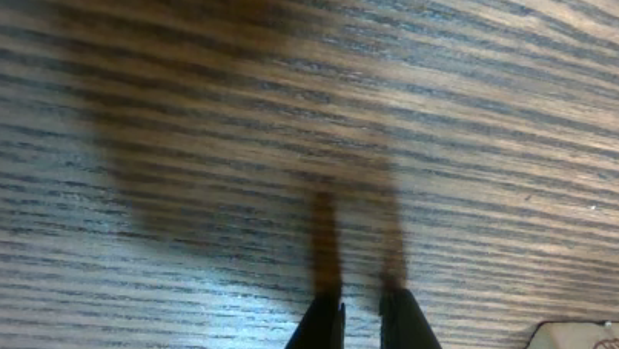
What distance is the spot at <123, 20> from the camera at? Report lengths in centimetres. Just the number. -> 6
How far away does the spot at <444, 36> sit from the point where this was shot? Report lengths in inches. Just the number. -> 3
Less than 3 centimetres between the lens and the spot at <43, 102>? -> nope
